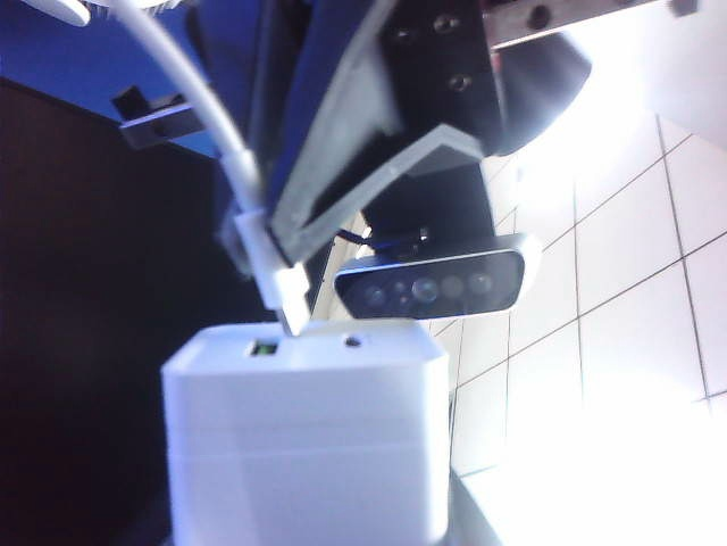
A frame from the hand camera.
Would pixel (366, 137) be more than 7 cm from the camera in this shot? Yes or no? Yes.
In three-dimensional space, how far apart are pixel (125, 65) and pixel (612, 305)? 235.9 cm.
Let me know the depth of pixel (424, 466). 8.0 cm.
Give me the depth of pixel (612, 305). 245.2 cm.
